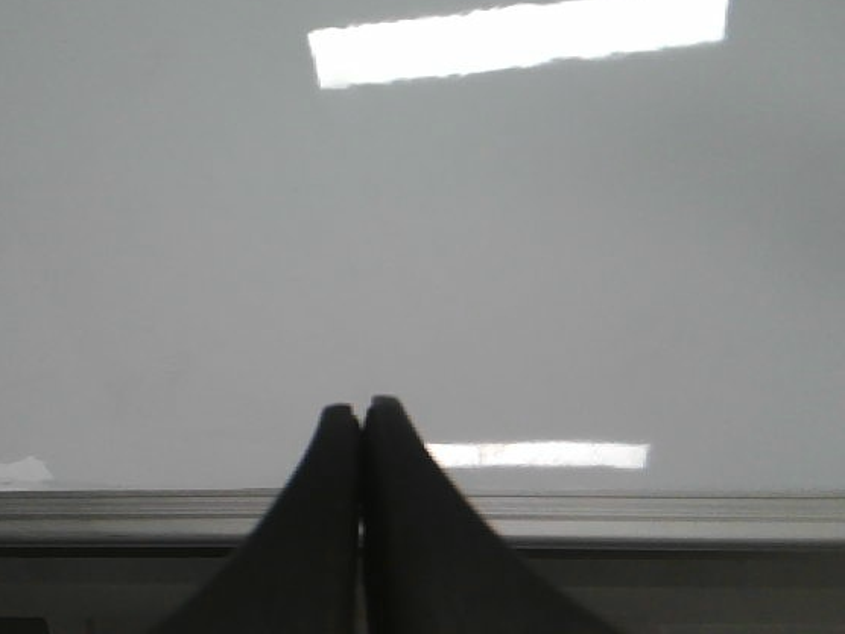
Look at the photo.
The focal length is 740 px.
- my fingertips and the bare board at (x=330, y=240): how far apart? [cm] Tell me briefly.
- Roughly 21.2 cm.
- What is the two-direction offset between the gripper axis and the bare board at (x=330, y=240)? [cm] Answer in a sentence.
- Shift 1.3 cm to the left and 3.9 cm down.
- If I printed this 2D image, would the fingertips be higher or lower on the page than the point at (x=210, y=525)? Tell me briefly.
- In the 2D image, the fingertips appear higher than the point at (x=210, y=525).
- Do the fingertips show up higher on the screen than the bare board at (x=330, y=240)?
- No.
